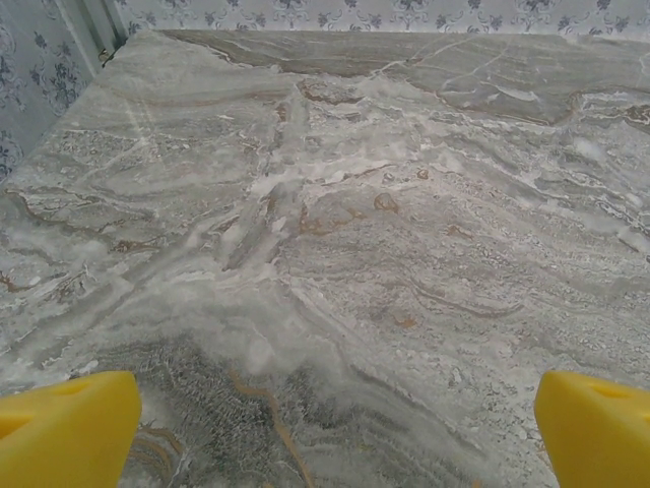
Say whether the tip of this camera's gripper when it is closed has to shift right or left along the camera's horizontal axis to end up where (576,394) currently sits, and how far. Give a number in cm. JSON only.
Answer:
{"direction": "right", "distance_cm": 4.8}

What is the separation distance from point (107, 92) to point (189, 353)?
236mm

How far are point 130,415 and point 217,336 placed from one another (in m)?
0.08

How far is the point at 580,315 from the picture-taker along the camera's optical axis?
0.18 m

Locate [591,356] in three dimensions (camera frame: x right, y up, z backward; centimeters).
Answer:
(11.2, -4.7, -16.5)

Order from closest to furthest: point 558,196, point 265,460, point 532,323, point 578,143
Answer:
point 265,460 < point 532,323 < point 558,196 < point 578,143

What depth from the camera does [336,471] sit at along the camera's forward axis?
140 mm

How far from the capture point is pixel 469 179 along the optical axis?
234mm

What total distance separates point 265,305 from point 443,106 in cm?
19.6

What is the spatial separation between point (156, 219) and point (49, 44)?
26.6 cm

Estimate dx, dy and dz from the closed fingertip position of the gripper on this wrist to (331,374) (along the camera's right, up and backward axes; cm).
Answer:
(0.2, -1.8, -6.9)

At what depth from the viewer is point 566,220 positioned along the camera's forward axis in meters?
0.21

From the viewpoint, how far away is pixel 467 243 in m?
0.20

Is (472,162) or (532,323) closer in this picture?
(532,323)

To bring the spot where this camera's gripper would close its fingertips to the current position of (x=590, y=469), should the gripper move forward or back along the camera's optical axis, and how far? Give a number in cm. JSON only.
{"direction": "back", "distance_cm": 1.8}

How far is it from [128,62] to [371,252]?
10.88 inches

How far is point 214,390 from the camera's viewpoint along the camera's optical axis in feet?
0.52

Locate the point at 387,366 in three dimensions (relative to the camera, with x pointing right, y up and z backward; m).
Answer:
(0.027, -0.050, -0.164)

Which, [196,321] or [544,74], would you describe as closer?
[196,321]

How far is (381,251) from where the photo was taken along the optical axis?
0.20 m

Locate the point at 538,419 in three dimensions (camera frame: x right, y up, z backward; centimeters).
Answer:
(5.0, -4.1, -9.2)

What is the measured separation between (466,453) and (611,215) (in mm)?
157

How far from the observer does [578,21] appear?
1.195ft

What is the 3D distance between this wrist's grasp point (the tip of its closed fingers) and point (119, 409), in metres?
0.05

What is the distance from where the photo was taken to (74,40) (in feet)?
1.21

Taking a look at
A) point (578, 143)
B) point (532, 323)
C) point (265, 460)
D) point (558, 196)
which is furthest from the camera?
point (578, 143)

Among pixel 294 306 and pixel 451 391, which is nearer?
pixel 451 391
